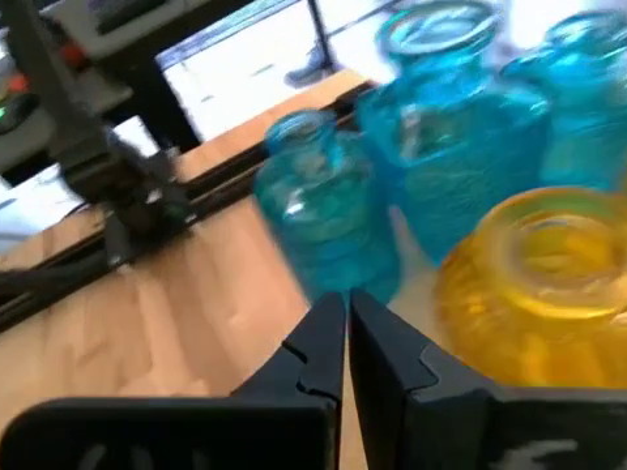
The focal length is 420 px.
**Question:** how far away is the spot at pixel (422,311) from the camera in this shot
Answer in cm.
**Answer:** 22.7 cm

**Question:** Measure how much further back the spot at pixel (187,84) is relative to the spot at pixel (536,346). Answer in cm.
**Answer:** 302.4 cm

**Question:** Please report the distance between the lens and the spot at pixel (224,64). Answer in cm.
**Answer:** 319.2 cm

**Question:** So how far away from us is the spot at pixel (389,397) in this picture, in cm?
**Answer:** 6.7 cm

**Question:** What's the camera's distance to the spot at pixel (55,353), in cm?
**Answer:** 48.7 cm

**Question:** Compute the depth of the spot at pixel (187,114) in camera coordinates. Answer in cm.
**Answer:** 90.9 cm

